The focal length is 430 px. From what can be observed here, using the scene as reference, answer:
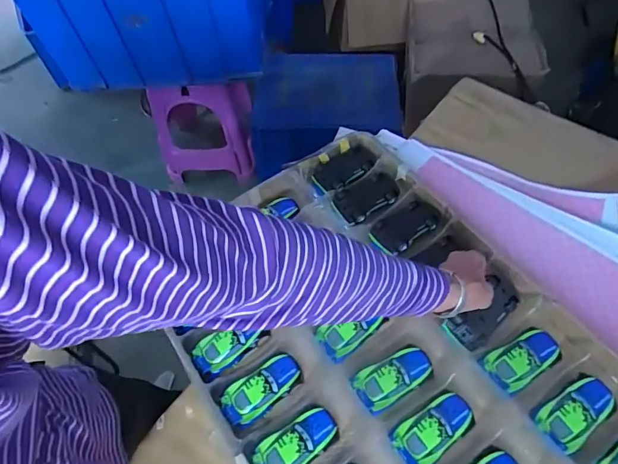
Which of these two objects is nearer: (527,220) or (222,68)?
(527,220)

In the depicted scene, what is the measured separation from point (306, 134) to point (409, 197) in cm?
88.8

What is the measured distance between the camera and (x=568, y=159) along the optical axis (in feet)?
2.50

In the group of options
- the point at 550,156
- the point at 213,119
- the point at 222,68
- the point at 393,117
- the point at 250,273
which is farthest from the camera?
the point at 213,119

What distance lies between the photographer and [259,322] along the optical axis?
1.227 ft

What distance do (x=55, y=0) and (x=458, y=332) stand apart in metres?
1.18

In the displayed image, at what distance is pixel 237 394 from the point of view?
1.820ft

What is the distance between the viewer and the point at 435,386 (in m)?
0.55

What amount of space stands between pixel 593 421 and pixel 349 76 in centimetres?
130.9

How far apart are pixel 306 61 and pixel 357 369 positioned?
130.3cm

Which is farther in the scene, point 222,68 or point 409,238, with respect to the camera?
point 222,68

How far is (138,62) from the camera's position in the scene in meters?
1.22

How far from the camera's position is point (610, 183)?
0.73 meters

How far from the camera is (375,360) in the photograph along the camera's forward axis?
1.880 ft

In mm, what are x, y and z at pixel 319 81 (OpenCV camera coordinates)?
(40, -542, 1541)

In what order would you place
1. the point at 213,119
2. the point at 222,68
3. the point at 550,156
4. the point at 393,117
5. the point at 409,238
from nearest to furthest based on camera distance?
the point at 409,238 < the point at 550,156 < the point at 222,68 < the point at 393,117 < the point at 213,119

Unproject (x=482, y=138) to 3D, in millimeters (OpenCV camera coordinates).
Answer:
(333, -179, 823)

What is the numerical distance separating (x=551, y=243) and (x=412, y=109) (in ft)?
2.55

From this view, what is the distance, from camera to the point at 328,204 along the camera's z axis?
70.5 cm

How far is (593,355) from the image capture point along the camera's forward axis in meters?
0.55

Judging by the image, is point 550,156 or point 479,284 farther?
point 550,156

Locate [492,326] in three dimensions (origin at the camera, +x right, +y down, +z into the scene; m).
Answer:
(0.245, 0.126, 0.571)

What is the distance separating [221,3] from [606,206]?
0.95 metres
